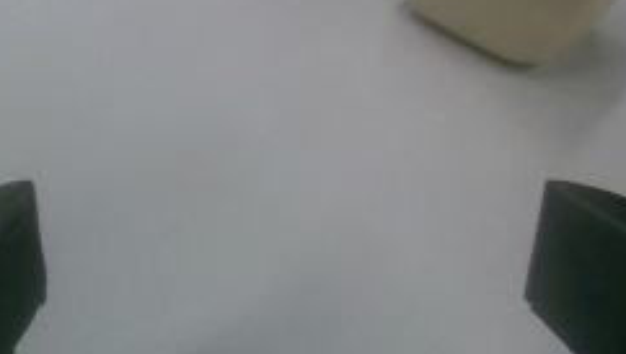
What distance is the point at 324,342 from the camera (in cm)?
15.8

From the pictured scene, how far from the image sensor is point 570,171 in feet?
0.737

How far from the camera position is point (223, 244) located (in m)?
0.173

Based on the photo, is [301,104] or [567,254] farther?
[301,104]

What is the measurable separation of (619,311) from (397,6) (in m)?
0.226

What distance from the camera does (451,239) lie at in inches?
7.56

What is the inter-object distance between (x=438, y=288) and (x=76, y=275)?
0.109 m

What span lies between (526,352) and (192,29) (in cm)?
17.7

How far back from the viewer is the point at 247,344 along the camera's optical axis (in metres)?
0.153

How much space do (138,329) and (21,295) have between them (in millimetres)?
76

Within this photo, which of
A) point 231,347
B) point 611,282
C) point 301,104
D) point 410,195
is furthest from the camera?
point 301,104

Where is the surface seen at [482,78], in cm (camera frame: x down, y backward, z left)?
(-4.3, -25.5, -7.2)

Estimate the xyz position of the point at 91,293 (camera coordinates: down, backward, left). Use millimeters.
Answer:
(33, -153, 63)

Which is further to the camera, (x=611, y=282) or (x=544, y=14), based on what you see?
(x=544, y=14)

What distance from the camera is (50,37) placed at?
0.224 m

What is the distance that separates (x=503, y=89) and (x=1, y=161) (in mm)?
202

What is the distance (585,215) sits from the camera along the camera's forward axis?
89 millimetres

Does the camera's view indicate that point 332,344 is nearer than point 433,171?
Yes

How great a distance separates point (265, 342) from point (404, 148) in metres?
0.096

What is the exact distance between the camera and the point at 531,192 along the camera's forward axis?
0.701 ft

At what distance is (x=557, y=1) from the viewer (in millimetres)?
234

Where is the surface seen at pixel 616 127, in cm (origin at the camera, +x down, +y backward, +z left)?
(-2.0, -24.8, -12.2)

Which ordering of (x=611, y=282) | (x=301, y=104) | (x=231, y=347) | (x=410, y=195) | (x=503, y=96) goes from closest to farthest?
(x=611, y=282) → (x=231, y=347) → (x=410, y=195) → (x=301, y=104) → (x=503, y=96)
